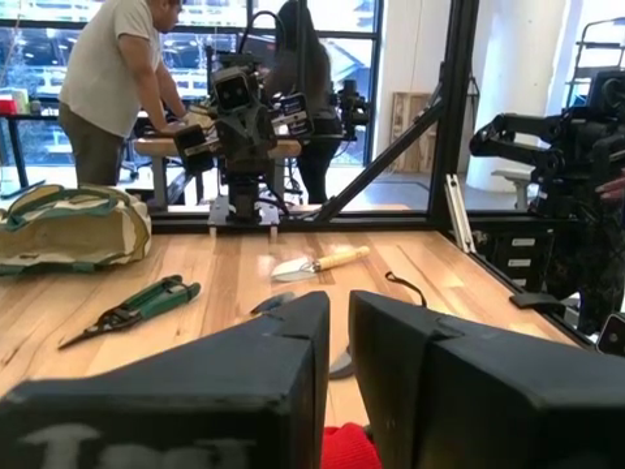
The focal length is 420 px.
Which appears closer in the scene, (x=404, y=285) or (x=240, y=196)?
(x=404, y=285)

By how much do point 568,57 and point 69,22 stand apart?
493.5 centimetres

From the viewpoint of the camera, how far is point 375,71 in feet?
15.439

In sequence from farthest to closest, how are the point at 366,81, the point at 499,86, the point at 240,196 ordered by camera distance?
the point at 366,81, the point at 499,86, the point at 240,196

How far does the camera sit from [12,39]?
12.604 feet

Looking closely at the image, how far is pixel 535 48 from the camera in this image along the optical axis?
4083 millimetres

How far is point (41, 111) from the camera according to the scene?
3828 mm

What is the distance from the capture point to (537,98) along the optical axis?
13.752 ft

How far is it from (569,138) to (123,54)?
64.33 inches

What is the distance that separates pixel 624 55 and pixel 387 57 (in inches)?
96.20

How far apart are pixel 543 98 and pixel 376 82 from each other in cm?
168.5

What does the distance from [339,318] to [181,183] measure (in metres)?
2.309

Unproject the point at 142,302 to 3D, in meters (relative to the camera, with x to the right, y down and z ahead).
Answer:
(-0.200, 0.080, 0.489)

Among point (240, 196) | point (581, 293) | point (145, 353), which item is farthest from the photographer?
point (581, 293)

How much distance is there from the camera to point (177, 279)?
0.540m

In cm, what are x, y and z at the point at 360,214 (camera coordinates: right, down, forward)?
(9.1, -3.9, 81.7)

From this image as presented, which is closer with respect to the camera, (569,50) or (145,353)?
(145,353)

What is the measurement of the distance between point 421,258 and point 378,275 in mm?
103

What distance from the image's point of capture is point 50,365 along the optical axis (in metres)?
0.387

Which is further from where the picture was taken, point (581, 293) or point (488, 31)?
point (488, 31)

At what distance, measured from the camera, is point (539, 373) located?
0.050m

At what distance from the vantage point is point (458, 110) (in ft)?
2.408

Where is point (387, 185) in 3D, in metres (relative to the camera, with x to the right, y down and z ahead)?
(0.793, -0.519, 4.528)
